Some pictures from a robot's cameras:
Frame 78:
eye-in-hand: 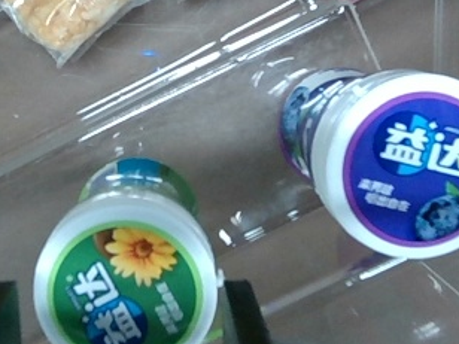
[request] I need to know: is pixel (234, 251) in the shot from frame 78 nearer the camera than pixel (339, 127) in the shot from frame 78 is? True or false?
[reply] false
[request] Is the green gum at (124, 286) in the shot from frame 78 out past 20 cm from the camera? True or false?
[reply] false
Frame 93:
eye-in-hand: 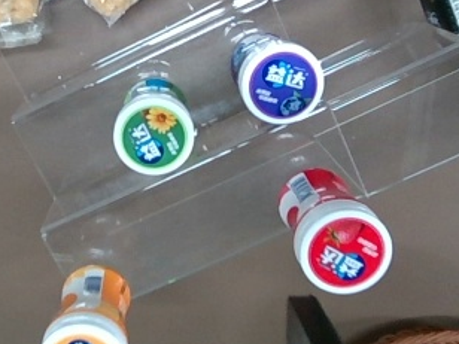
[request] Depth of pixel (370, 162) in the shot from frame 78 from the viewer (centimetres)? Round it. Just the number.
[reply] 17
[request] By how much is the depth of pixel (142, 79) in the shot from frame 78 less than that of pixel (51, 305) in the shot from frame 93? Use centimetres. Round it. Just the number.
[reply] 28
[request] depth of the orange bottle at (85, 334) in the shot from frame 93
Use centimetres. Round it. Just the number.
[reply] 35
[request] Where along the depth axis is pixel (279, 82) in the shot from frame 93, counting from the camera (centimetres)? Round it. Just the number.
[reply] 38
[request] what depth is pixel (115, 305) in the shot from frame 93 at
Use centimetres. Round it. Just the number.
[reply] 39
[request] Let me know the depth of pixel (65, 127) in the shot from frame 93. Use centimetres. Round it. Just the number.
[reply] 54
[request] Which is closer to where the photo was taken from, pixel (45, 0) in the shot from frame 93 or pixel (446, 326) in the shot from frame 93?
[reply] pixel (45, 0) in the shot from frame 93
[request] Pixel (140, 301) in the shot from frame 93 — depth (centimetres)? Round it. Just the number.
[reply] 61
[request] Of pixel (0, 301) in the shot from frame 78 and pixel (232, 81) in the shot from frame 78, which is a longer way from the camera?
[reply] pixel (232, 81) in the shot from frame 78
